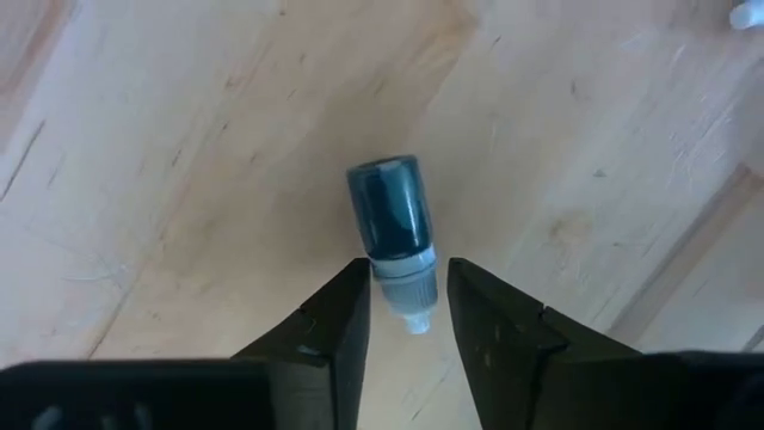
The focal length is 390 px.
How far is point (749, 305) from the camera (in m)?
0.123
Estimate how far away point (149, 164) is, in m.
0.106
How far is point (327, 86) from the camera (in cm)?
10.4
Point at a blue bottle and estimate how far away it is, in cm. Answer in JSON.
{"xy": [390, 214], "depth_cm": 9.7}
